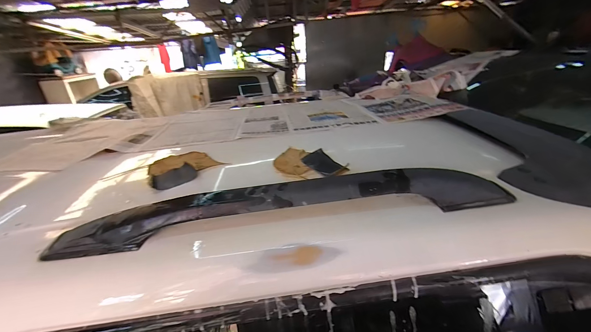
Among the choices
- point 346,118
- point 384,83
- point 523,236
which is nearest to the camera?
point 523,236

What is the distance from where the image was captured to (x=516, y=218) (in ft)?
1.502

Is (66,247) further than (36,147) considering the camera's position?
No

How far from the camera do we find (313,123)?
2.933 feet

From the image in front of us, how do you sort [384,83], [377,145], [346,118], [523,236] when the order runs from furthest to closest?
[384,83], [346,118], [377,145], [523,236]

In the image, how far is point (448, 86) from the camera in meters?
1.108

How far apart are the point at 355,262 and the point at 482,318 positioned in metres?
0.242

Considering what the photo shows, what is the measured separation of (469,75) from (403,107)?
48.4 cm

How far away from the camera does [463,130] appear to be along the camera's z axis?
72.1cm

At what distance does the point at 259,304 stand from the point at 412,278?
0.252 metres

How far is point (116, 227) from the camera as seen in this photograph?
434mm

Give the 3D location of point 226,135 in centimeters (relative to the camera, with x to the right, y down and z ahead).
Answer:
(-22.8, -10.0, 83.6)

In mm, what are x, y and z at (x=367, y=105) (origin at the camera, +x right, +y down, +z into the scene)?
(309, -260, 1083)

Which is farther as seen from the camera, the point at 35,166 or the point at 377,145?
the point at 35,166

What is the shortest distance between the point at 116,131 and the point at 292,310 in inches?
45.24

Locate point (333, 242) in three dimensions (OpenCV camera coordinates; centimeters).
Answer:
(6.5, 13.0, 42.9)

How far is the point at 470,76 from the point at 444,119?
590 millimetres

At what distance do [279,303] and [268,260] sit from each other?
2.67 inches

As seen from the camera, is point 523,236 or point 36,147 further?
point 36,147

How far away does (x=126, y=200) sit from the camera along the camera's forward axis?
555 mm

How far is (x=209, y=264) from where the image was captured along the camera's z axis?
1.382ft

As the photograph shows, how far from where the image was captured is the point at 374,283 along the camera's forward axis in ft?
1.343

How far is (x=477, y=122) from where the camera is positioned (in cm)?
73.6
